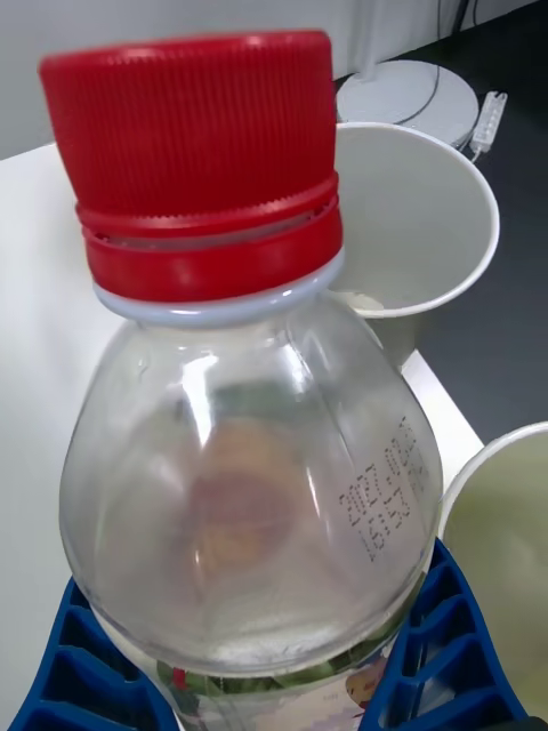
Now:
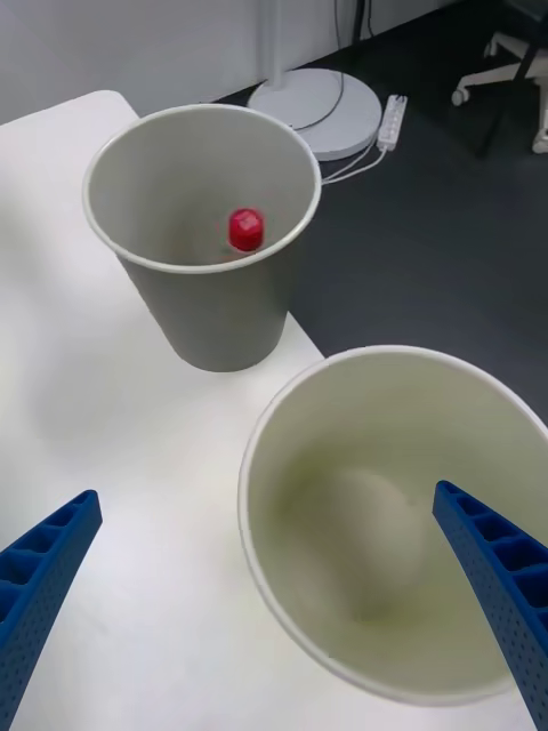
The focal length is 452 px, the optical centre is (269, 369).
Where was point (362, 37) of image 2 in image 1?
[463, 27]
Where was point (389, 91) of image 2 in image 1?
[488, 87]
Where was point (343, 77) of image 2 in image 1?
[439, 70]
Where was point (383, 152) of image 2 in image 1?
[476, 153]
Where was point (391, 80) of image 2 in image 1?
[490, 75]
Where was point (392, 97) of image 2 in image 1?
[490, 94]
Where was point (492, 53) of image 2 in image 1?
out of view
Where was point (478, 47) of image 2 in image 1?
out of view
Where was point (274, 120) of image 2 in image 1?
[444, 142]
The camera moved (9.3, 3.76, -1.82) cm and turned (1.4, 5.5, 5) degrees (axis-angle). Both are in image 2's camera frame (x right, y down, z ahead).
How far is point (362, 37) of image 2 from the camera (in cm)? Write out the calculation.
Match in image 1: (463, 27)
Lens distortion: too large to triangulate
Estimated depth ≈ 214.4 cm
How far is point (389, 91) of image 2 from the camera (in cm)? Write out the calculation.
Match in image 1: (488, 87)
Lens distortion: small
Corrected for the turn = (488, 87) rotated by (-1.4, -5.5, -5) degrees = (411, 97)
Shift in x = 411 − 389 = 22 px
Pixels from centre = 411 − 269 = 142 px
Depth = (focal length × move right − pixels from centre × move ahead) ÷ shift = (452 × 9.3 − 142 × (-1.82)) ÷ 22 = (4203.6 − (-258.44)) ÷ 22 = 4462.04 ÷ 22 = 202.8 cm
